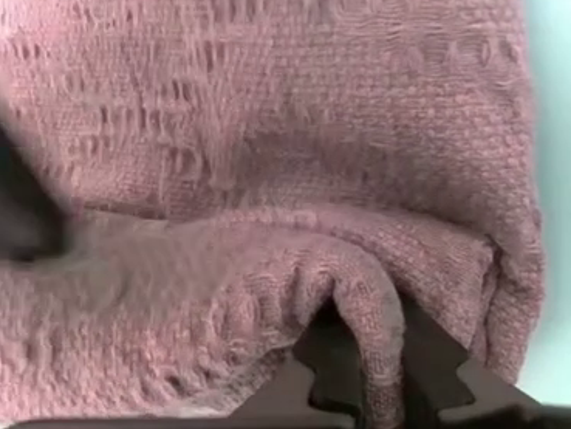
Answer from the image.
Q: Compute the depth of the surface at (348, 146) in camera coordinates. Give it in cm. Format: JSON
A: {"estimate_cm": 12.9}
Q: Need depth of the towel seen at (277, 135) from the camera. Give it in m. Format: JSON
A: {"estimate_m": 0.136}
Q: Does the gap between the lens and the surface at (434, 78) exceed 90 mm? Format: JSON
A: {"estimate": true}
